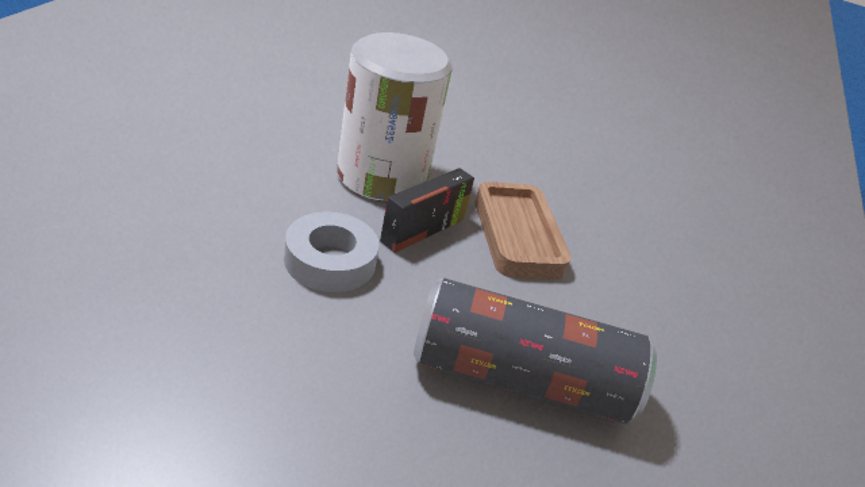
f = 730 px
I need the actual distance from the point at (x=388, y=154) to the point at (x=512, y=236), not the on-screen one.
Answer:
11.1 cm
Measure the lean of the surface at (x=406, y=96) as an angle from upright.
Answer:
0 deg
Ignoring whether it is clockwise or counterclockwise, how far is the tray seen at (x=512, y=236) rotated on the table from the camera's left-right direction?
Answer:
82 deg
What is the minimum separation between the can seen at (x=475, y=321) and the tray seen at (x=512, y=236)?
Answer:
6.8 cm
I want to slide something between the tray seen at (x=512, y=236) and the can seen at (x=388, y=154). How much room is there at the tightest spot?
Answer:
4.1 cm
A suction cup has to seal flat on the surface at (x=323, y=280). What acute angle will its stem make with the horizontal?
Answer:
0 deg
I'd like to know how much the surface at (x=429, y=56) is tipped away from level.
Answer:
0 deg
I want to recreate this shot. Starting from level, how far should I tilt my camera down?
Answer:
37 deg
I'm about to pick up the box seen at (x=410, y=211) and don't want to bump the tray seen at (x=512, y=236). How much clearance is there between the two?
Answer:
1.4 cm
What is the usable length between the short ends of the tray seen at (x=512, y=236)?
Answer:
8.5 cm
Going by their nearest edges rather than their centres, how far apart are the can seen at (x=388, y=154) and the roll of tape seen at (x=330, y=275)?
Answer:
4.8 cm
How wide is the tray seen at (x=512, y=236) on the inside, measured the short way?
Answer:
4.0 cm
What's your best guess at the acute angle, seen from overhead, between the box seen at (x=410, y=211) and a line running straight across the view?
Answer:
45 deg
